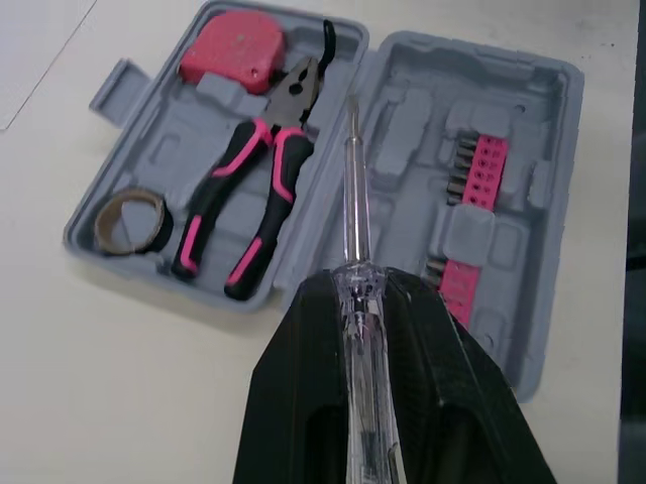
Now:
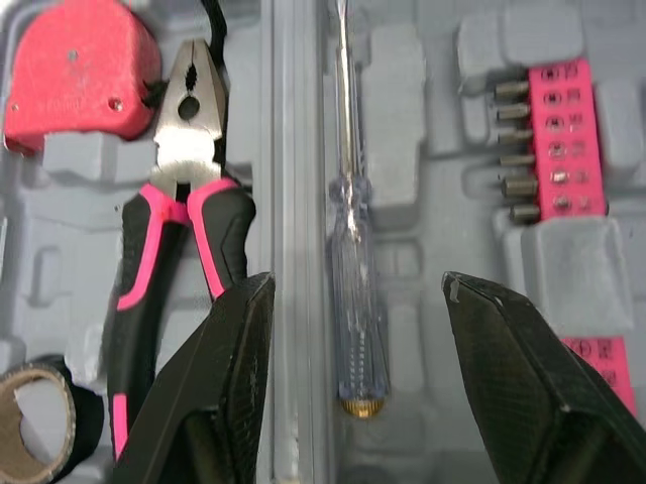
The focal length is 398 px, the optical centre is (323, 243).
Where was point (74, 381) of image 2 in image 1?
[167, 205]
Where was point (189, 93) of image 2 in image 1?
[299, 82]
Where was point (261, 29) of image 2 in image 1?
[351, 66]
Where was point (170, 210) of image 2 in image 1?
[265, 134]
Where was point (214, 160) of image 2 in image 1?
[300, 119]
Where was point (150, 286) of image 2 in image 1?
[236, 171]
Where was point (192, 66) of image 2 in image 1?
[306, 69]
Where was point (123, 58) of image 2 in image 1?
[268, 51]
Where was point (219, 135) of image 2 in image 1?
[307, 108]
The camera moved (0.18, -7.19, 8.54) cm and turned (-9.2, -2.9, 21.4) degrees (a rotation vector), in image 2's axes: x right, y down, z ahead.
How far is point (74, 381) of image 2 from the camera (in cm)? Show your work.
Same point in image 1: (167, 205)
Lens distortion: small
Without the rotation = (167, 205) rotated by (9.2, 2.9, -21.4) degrees = (172, 198)
Shift in y = 198 − 381 = -183 px
Pixels from centre = 198 − 243 = -45 px
Depth = (focal length × move down − pixels from centre × move ahead) ÷ shift = (398 × (-7.19) − (-45) × 8.54) ÷ (-183) = (-2861.62 − (-384.3)) ÷ (-183) = -2477.32 ÷ (-183) = 13.5 cm
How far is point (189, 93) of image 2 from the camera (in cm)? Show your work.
Same point in image 1: (299, 82)
Lens distortion: small
Without the rotation = (299, 82) rotated by (9.2, 2.9, -21.4) degrees = (244, 23)
Shift in y = 23 − 93 = -70 px
Pixels from centre = 23 − 243 = -220 px
Depth = (focal length × move down − pixels from centre × move ahead) ÷ shift = (398 × (-7.19) − (-220) × 8.54) ÷ (-70) = (-2861.62 − (-1878.8)) ÷ (-70) = -982.82 ÷ (-70) = 14.0 cm
